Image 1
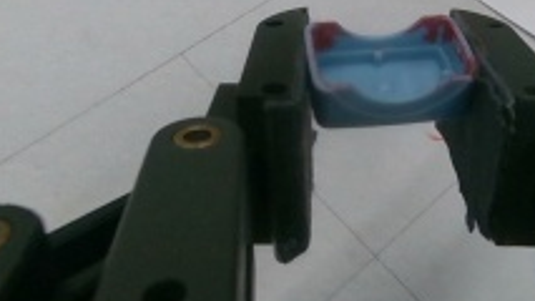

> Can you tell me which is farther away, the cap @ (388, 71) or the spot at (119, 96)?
spot at (119, 96)
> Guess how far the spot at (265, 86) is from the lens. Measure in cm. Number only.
8
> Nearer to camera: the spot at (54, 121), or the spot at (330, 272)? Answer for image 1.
spot at (330, 272)
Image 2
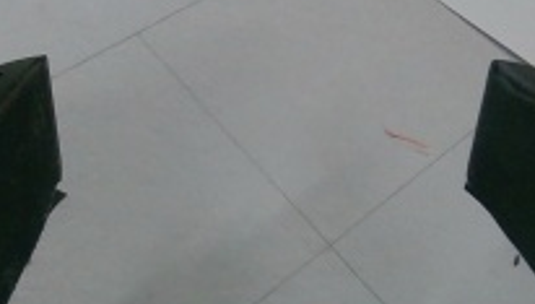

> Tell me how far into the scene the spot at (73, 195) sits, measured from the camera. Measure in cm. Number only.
15
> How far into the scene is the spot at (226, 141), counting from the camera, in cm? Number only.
16
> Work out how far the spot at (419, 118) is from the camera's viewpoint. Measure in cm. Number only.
17
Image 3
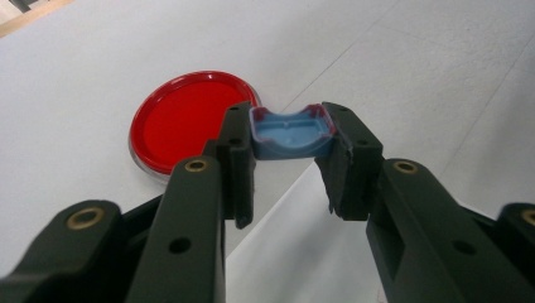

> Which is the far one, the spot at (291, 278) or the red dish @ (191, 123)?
red dish @ (191, 123)
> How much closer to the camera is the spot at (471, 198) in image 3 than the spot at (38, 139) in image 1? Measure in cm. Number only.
5
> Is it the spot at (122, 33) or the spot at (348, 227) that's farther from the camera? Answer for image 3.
spot at (122, 33)
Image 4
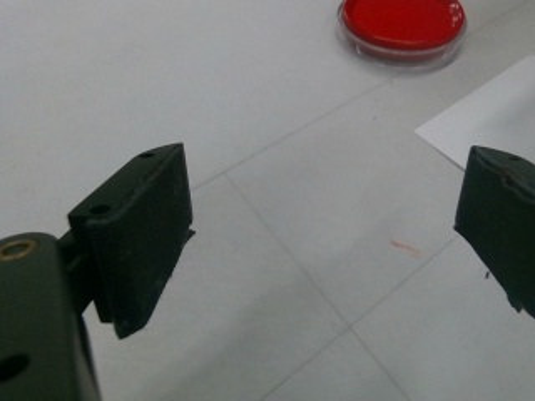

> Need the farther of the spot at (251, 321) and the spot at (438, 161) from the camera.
spot at (438, 161)
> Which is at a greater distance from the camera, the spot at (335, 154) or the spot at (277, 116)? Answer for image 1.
spot at (335, 154)
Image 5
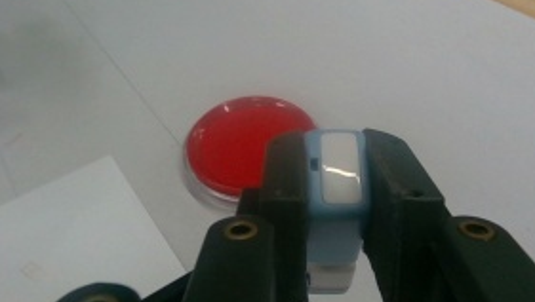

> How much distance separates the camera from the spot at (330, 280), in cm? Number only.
11
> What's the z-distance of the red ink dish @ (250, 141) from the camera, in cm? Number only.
24
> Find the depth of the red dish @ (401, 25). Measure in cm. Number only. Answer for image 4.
21
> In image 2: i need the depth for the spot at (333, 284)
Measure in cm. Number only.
14
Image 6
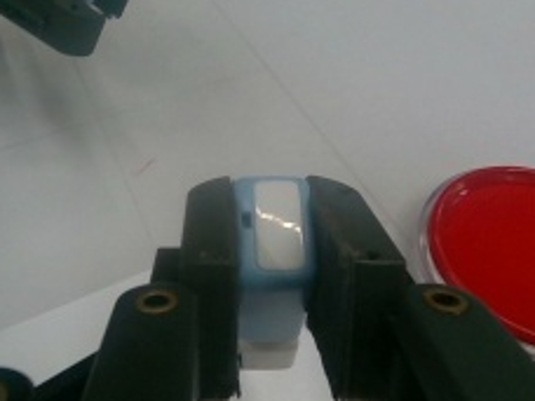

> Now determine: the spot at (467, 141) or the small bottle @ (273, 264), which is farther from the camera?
spot at (467, 141)
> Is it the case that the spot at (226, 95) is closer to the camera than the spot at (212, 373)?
no
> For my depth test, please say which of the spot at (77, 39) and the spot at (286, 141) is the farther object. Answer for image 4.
spot at (77, 39)
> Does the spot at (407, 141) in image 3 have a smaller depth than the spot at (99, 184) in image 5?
yes
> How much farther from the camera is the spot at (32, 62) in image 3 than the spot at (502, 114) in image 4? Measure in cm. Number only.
6
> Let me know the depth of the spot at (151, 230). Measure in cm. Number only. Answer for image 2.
15
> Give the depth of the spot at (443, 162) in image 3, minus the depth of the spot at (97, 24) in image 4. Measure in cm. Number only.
-12
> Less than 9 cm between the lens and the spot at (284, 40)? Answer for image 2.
no
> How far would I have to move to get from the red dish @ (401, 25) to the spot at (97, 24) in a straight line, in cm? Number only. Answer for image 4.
21
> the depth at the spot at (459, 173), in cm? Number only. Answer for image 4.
17
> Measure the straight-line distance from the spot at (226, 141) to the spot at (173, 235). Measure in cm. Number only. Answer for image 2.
3
